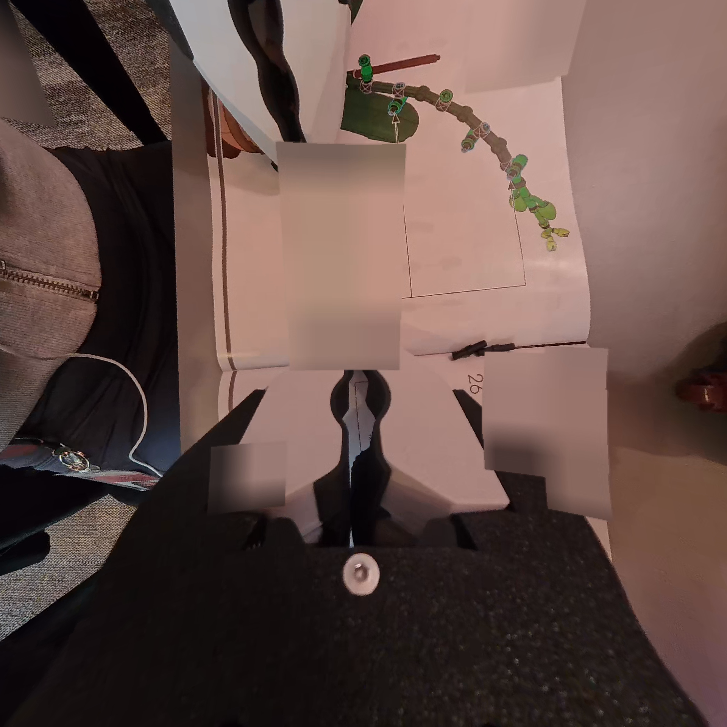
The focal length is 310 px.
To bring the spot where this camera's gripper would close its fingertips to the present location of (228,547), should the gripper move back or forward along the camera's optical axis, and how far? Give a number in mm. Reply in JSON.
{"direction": "back", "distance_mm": 87}

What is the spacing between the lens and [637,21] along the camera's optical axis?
14.1cm

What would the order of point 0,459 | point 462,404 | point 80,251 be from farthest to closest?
1. point 0,459
2. point 80,251
3. point 462,404

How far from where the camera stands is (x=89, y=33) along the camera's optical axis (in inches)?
11.40

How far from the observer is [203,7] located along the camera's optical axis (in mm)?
111

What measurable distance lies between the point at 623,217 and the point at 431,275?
0.295 feet

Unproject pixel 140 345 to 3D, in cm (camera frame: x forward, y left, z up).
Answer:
(27.0, 19.7, 1.6)

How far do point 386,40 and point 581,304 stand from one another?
16.2cm

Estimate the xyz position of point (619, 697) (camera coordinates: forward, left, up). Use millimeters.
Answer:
(38, -32, -42)

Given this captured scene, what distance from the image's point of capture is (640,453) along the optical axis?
0.136 meters

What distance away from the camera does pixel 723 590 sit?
0.428 feet

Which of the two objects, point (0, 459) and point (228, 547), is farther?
point (0, 459)

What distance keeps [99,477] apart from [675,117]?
501 mm

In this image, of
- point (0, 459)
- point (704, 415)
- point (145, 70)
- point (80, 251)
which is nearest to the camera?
point (704, 415)

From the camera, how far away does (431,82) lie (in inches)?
5.92

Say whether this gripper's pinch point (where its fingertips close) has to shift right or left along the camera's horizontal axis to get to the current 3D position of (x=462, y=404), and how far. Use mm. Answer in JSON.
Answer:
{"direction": "right", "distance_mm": 30}

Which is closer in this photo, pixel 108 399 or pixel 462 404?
pixel 462 404

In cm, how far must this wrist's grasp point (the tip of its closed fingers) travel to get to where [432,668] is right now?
11.5

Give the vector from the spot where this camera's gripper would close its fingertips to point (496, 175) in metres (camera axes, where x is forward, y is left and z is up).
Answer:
(0.003, -0.065, 0.080)

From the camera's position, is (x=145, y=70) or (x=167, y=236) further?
(x=145, y=70)

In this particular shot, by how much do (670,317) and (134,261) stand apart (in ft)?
1.201

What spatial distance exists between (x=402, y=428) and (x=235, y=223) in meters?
0.141

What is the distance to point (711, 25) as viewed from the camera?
0.138 meters

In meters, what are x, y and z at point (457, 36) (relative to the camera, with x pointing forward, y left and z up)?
(0.150, -0.046, 0.161)

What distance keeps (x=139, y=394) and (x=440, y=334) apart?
0.899ft

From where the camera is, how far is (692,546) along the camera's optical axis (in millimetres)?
132

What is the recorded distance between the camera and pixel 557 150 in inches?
5.65
